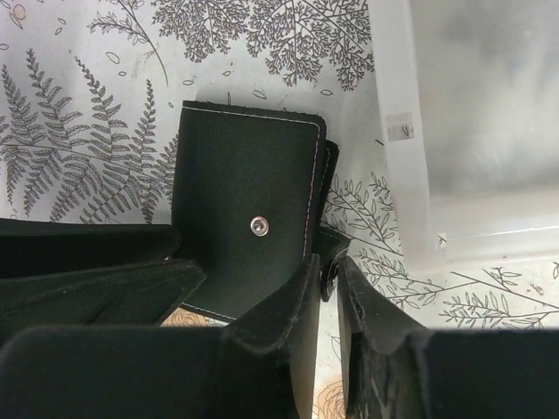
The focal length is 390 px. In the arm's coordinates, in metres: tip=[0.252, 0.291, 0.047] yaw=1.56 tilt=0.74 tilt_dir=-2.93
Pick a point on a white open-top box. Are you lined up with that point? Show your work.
White open-top box: at (542, 91)
Spot straight below the gripper: (345, 242)
Offset right in the picture ≈ 0.084 m
Offset up in the picture ≈ 0.069 m
Picture right, in the arm's axes = (cos(yaw), sin(yaw)) = (cos(1.56), sin(1.56)) = (0.011, 1.000)
Picture up, in the arm's axes = (-sin(yaw), cos(yaw)) = (-1.000, 0.011)
Move = offset right × picture right + offset up × picture up = 0.084 × (0.011, 1.000) + 0.069 × (-1.000, 0.011) = (-0.068, 0.085) m
Goal = tip + move = (0.252, 0.291) + (-0.068, 0.085) = (0.184, 0.376) m
Length of the move = √((-0.068)² + 0.085²) = 0.109 m
Lined up (within 0.02 m)? 0.109 ≥ 0.02, so no
